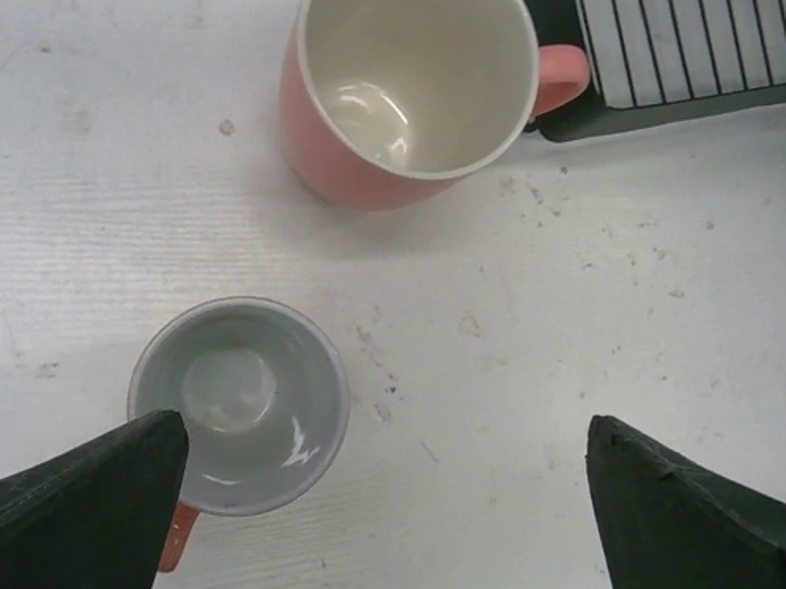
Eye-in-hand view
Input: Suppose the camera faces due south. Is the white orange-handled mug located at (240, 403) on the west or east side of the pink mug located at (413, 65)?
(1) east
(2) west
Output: (1) east
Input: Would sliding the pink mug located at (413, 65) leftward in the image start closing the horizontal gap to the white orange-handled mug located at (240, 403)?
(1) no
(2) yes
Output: (2) yes
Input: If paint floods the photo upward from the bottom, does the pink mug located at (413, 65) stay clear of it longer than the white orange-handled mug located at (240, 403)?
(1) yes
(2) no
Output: (1) yes
